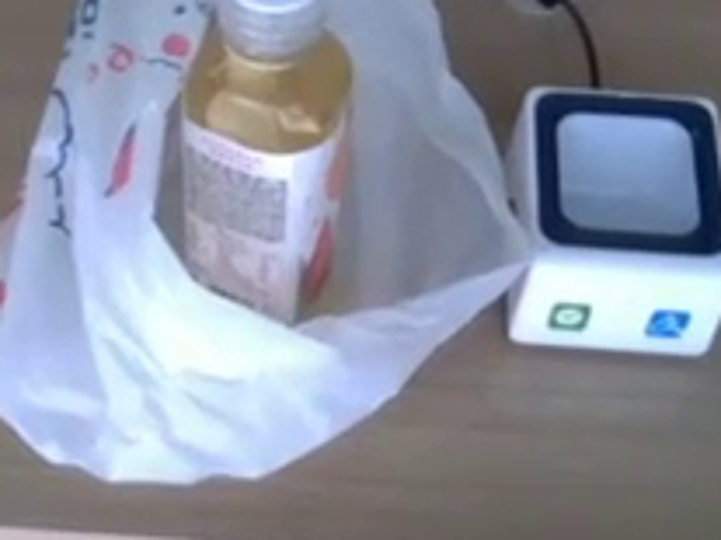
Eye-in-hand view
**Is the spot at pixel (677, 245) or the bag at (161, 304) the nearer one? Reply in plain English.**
Of the bag at (161, 304) and the spot at pixel (677, 245), the one nearer the lens is the bag at (161, 304).

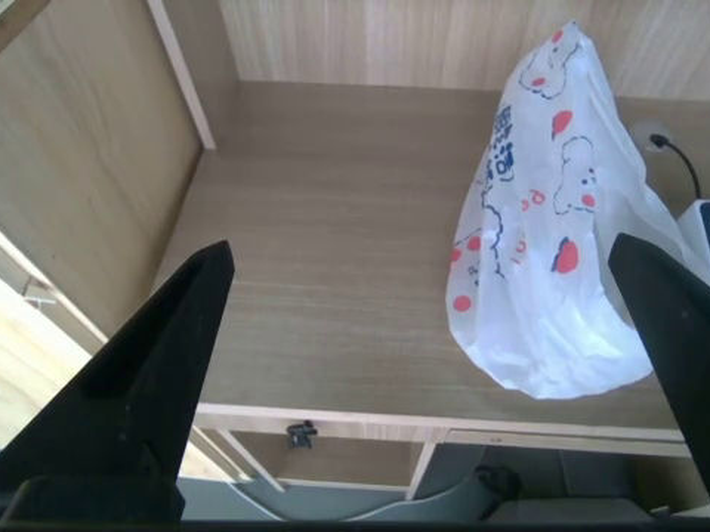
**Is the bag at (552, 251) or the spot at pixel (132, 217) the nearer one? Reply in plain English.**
Of the spot at pixel (132, 217) and the bag at (552, 251), the one nearer the lens is the bag at (552, 251).

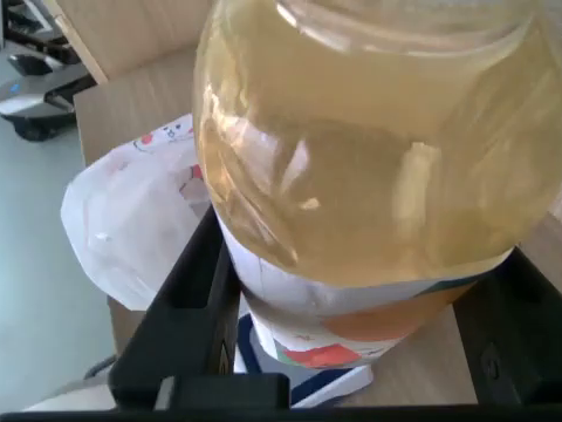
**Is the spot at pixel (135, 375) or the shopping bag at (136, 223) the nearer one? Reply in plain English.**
Of the shopping bag at (136, 223) and the spot at pixel (135, 375), the one nearer the lens is the spot at pixel (135, 375).

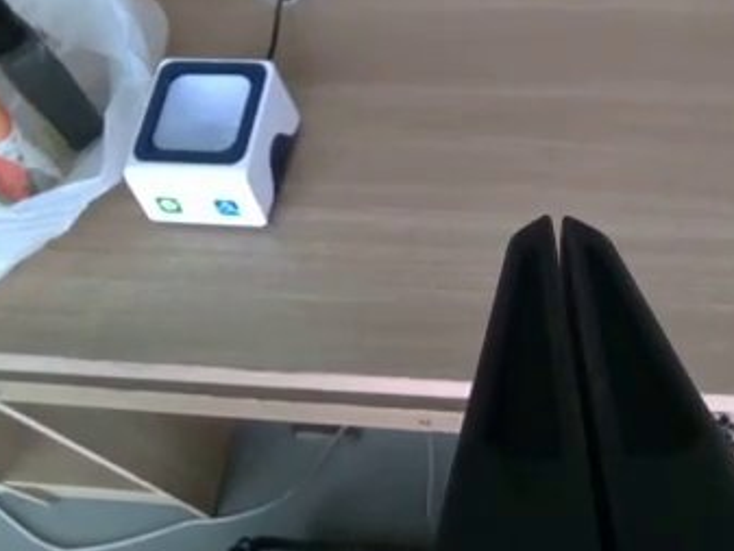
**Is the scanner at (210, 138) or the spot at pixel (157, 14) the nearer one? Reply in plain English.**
Of the spot at pixel (157, 14) and the scanner at (210, 138), the one nearer the lens is the scanner at (210, 138).

